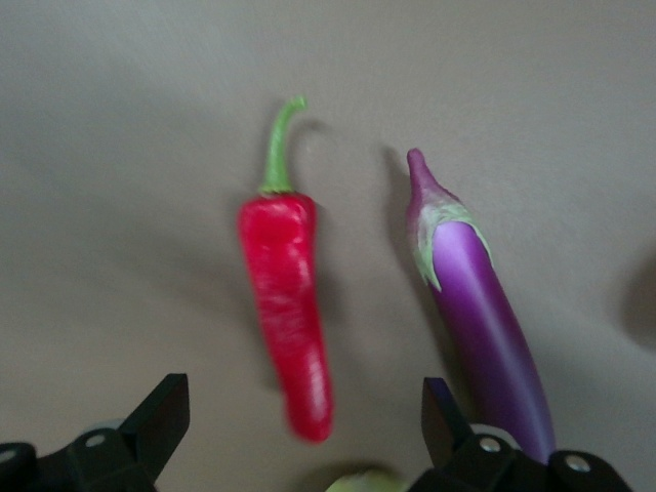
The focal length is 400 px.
the eggplant @ (481, 319) vertical alignment error from the tool axis, hand camera: 0.026 meters up
depth of the eggplant @ (481, 319): 0.194 meters
the chili @ (288, 308) distance from fingertips: 0.049 meters
